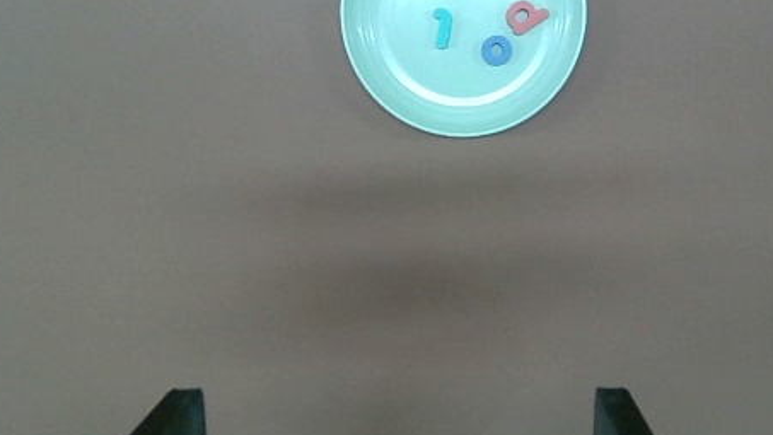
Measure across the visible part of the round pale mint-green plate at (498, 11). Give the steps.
Actual size: about 19.6 cm
Endpoints: (342, 11), (586, 11)
Size in the image = 586 - 342 = 244 px
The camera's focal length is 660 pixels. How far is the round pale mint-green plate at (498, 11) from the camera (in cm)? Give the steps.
Distance from the camera = focal length * actual size / size in the image = 660 * 19.6 / 244 = 53.0 cm
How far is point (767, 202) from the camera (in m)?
0.588
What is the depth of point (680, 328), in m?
0.611
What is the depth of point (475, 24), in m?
0.553
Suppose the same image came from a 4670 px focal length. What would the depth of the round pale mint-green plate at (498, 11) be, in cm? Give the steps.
Distance from the camera = focal length * actual size / size in the image = 4670 * 19.6 / 244 = 375.1 cm
